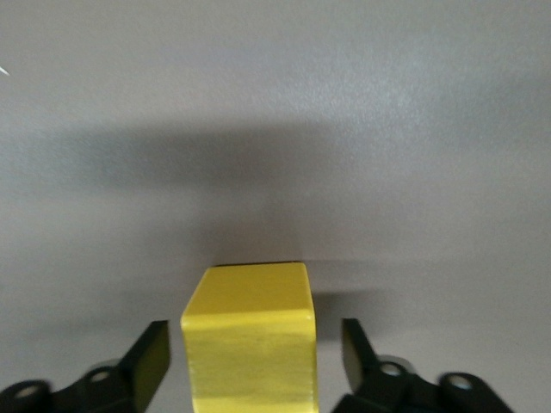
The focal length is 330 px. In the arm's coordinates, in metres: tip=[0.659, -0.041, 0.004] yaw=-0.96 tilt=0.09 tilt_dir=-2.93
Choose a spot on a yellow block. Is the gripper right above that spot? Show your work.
Yellow block: at (250, 345)
Where the gripper would land: (255, 329)
Error right in the image ≈ 0.002 m
Error up in the image ≈ 0.017 m, ignoring height (the point only appears below the landing spot because of the viewpoint)
Image right, in the arm's axes = (cos(yaw), sin(yaw)) = (cos(-0.96), sin(-0.96)) = (0.574, -0.819)
Image up, in the arm's axes = (-sin(yaw), cos(yaw)) = (0.819, 0.574)
Move = error right × image right + error up × image up = 0.002 × (0.574, -0.819) + 0.017 × (0.819, 0.574) = (0.015, 0.008) m
Target = tip + move = (0.659, -0.041) + (0.015, 0.008) = (0.674, -0.033) m
Distance to move = √(0.015² + 0.008²) = 0.017 m
Lined up (within 0.02 m)? 0.017 < 0.02, so yes
